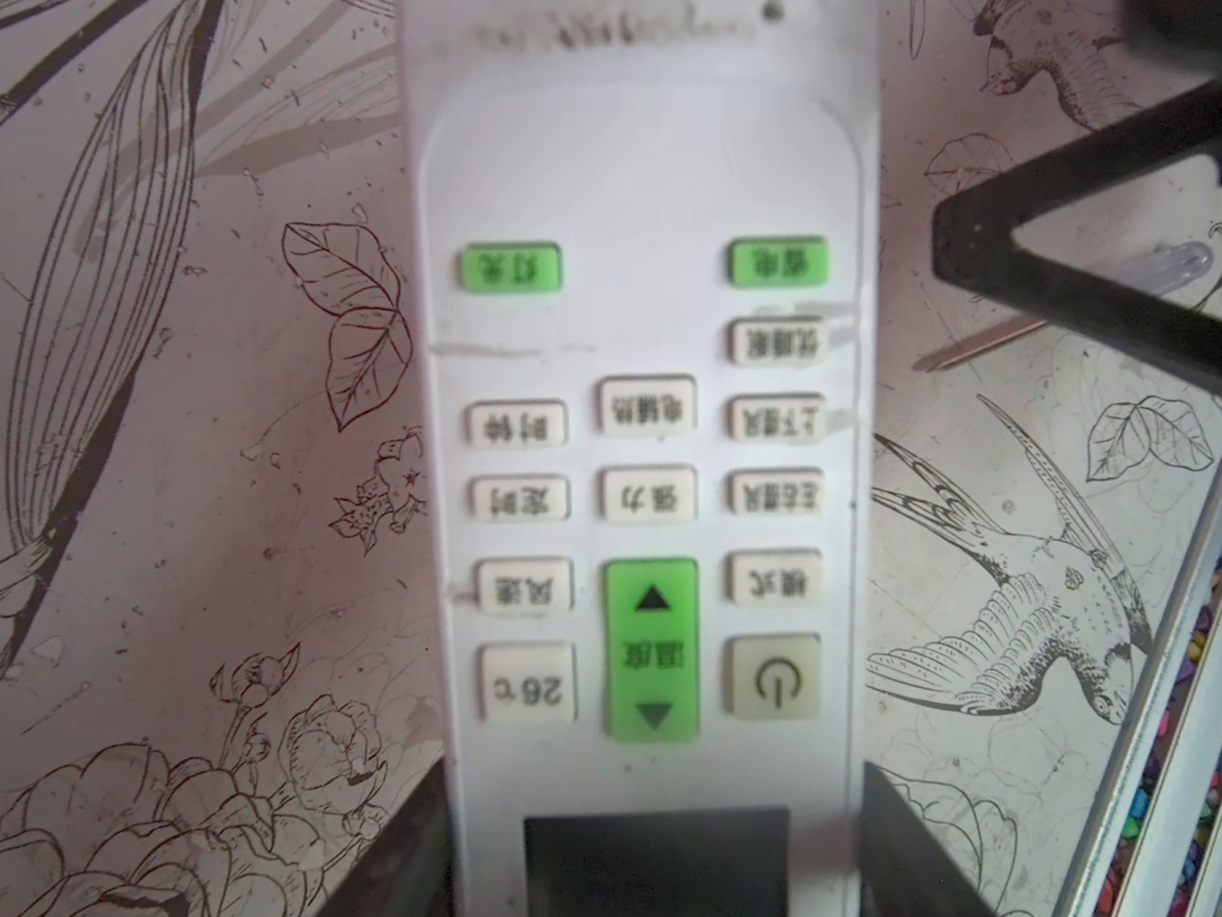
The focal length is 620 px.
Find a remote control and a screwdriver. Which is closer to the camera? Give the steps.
Remote control: pixel (638, 386), depth ≈ 7.1 cm
Screwdriver: pixel (1172, 267), depth ≈ 27.1 cm
Depths: 7.1 < 27.1
Answer: remote control
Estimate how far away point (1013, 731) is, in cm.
23.0
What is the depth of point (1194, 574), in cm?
25.5
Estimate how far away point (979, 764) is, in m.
0.226
